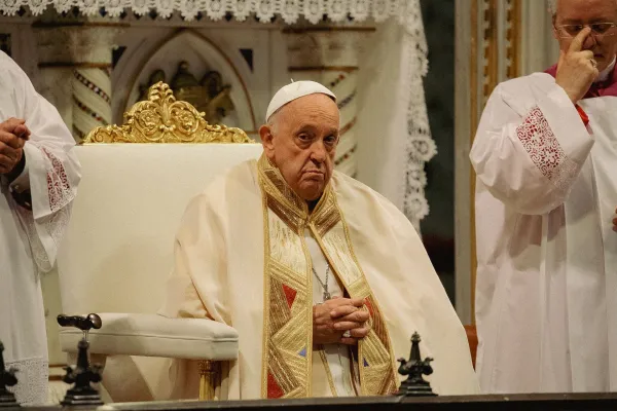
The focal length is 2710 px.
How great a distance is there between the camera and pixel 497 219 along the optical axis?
10.3 meters

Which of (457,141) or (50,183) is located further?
(457,141)

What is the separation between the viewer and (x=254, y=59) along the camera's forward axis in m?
15.0

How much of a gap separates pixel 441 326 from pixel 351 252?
18.7 inches

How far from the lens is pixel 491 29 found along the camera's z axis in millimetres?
15477

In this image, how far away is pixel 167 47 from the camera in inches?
580

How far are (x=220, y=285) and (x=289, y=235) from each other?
0.60m

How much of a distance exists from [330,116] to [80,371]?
351 cm

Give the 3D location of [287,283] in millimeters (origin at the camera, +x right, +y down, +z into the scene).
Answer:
(-74, 273, 9523)

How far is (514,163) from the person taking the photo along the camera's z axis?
980 cm

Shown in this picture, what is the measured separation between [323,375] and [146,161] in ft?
5.16

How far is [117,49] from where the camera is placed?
578 inches

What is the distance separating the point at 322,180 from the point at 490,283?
3.37ft

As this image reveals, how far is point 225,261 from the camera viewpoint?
31.0ft

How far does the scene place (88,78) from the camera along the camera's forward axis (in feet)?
45.0

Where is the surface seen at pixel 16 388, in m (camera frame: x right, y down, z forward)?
(-1.00, 0.63, 9.30)

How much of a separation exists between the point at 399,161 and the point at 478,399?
24.8ft

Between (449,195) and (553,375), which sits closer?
(553,375)

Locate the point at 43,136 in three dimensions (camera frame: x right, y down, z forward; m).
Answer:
(-0.95, -0.25, 9.70)

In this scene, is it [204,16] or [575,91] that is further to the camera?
[204,16]

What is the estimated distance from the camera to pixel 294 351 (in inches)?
363
